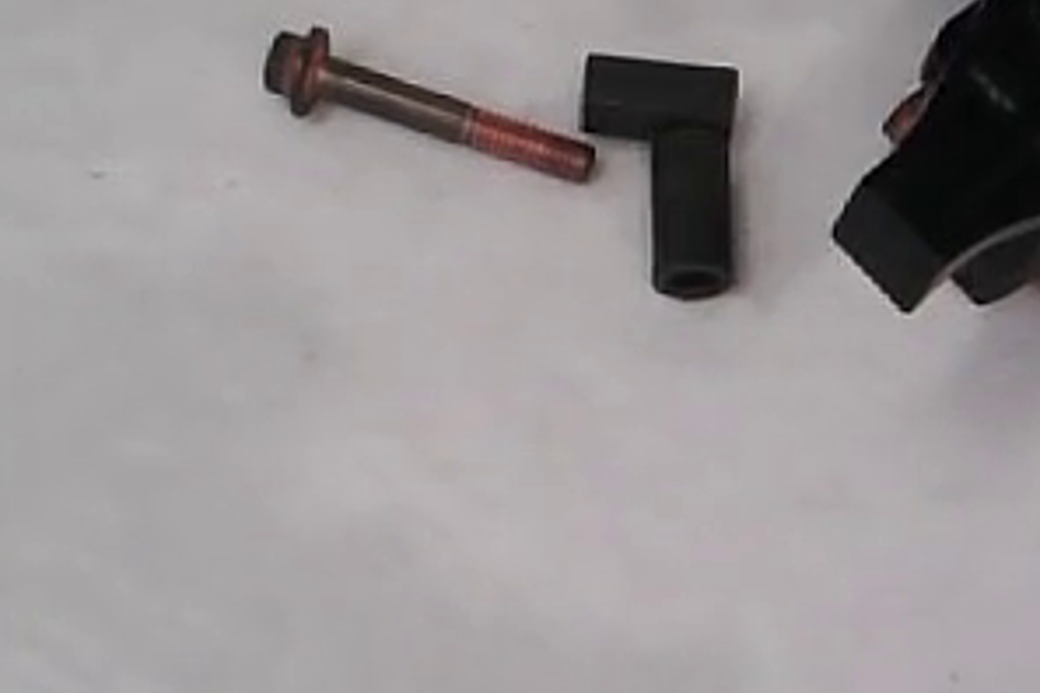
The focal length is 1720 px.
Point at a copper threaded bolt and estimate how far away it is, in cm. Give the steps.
Pixel: (306, 71)
Edges: (267, 62), (539, 127)
Apparent span = √((539 − 267)² + (127 − 62)²) = 280 px
Real span ≈ 6.1 cm
Distance = focal length × real span ÷ apparent span = 1720 × 6.1 ÷ 280 = 37.5 cm
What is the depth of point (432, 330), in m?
0.371
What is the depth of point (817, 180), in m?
0.386
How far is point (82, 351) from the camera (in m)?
0.366
